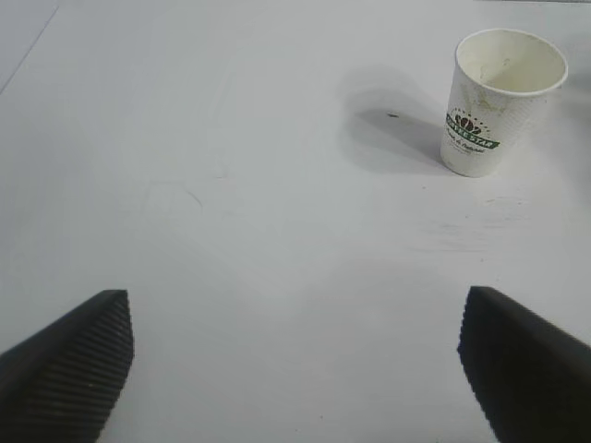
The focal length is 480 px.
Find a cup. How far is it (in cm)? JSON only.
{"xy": [508, 71], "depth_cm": 42.3}
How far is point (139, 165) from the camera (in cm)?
47.7
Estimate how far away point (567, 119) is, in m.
0.511
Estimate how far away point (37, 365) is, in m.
0.084
